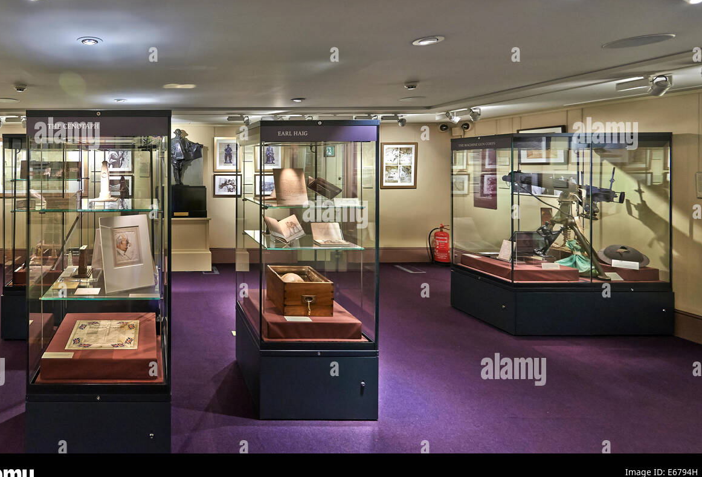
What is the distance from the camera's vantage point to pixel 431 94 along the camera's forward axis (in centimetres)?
640

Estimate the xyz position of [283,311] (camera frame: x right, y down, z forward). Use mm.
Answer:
(-430, 466, 3542)

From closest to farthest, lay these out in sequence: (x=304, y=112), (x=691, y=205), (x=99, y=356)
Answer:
1. (x=99, y=356)
2. (x=691, y=205)
3. (x=304, y=112)

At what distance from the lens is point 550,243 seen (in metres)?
5.89

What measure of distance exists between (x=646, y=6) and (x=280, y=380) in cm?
296

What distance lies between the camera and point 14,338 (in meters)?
5.15

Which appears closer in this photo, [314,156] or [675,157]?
[314,156]

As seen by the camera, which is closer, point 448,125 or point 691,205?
point 691,205

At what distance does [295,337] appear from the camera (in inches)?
137

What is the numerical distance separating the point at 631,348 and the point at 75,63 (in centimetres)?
549

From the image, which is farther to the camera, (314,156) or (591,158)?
(591,158)

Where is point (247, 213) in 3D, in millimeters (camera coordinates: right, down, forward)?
(-735, -181, 3958)

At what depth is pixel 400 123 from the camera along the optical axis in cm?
830

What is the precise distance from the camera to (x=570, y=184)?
5.91 m

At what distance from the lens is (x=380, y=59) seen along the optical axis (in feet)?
14.6

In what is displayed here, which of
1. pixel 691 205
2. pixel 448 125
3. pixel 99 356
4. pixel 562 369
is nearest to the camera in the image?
pixel 99 356

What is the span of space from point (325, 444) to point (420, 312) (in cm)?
365

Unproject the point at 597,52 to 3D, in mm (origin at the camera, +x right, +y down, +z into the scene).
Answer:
(1811, -1370, 4167)

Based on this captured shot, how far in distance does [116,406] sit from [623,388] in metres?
3.55

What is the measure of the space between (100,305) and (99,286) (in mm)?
171

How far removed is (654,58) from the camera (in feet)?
14.3

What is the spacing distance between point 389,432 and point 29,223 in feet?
7.45

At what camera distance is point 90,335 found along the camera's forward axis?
9.06ft
